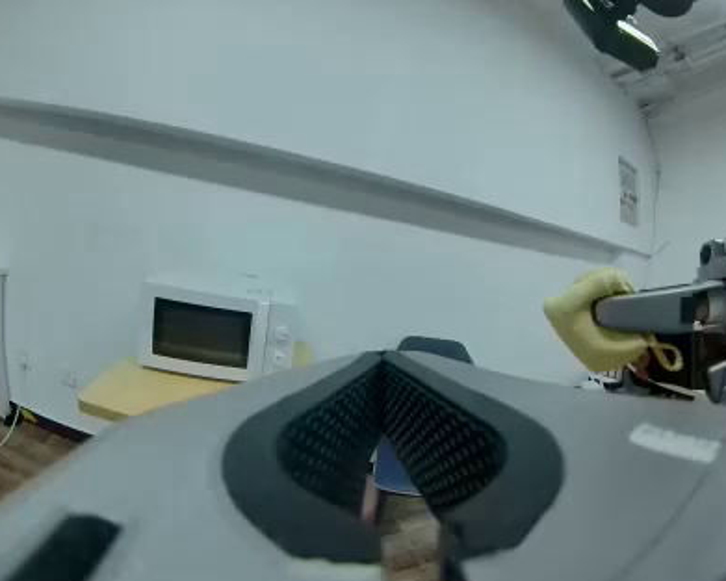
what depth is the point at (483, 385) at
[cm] 8.9 cm
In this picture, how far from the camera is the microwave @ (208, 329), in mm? 741 mm
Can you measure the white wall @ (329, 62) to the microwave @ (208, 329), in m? 1.140 m
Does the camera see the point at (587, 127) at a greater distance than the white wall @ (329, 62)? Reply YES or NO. YES
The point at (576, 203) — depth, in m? 1.492 m
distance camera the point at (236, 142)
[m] 0.944 m
